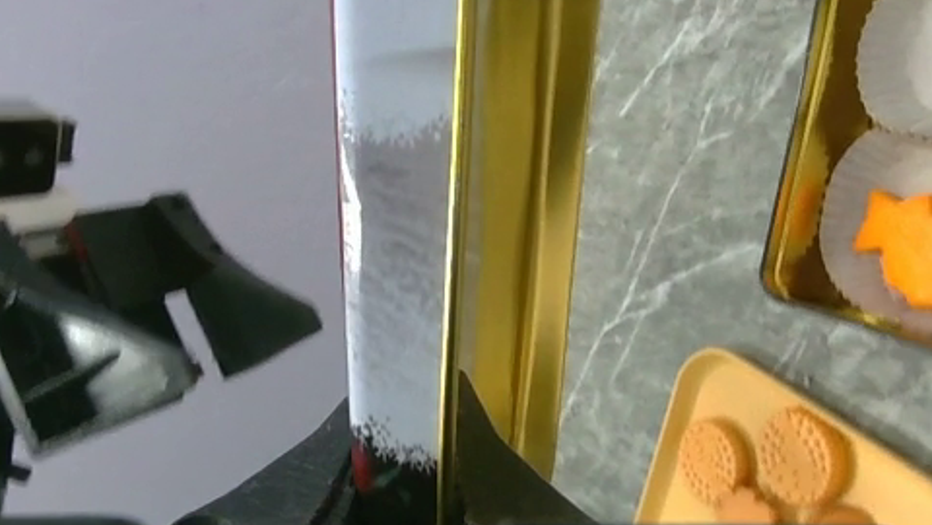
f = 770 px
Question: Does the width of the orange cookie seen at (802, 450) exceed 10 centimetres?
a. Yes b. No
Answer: b

